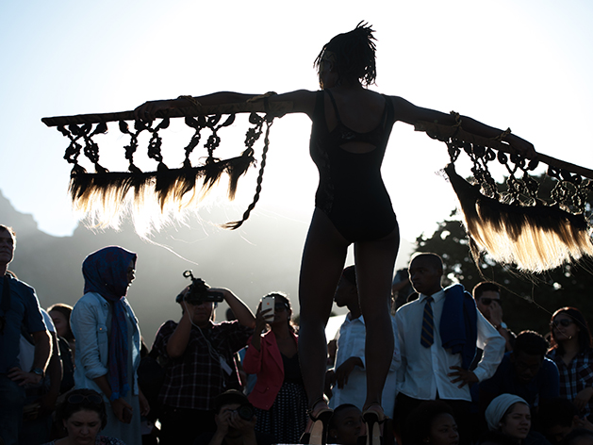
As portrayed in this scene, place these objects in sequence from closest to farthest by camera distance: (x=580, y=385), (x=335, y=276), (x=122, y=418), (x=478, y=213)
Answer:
(x=335, y=276) < (x=478, y=213) < (x=122, y=418) < (x=580, y=385)

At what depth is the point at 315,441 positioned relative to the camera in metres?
2.85

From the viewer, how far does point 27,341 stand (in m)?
4.49

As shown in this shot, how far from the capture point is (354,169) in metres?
2.93

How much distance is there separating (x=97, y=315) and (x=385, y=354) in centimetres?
251

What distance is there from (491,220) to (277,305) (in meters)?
2.20

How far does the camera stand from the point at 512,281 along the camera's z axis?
2019 cm

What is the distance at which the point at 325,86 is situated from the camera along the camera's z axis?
3.17m

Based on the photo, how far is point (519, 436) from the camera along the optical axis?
14.9ft

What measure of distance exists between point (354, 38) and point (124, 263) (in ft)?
8.55

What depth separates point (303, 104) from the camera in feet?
9.91

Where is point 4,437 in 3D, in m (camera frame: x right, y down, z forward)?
(-1.95, 1.43, 3.99)

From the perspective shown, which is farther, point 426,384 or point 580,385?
point 580,385

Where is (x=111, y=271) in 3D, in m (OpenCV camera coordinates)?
(-1.43, 0.38, 4.64)

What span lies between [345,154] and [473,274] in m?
17.9

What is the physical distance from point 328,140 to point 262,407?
274cm

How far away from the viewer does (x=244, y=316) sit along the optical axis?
5129mm

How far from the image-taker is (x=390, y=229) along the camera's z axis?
9.63 ft

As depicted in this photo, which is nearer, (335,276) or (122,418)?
(335,276)

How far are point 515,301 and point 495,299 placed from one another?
617 inches

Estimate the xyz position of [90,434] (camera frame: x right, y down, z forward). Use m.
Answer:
(-1.33, 1.36, 3.86)

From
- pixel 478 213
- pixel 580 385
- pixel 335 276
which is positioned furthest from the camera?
pixel 580 385

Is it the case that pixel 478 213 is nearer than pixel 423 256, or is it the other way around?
pixel 478 213
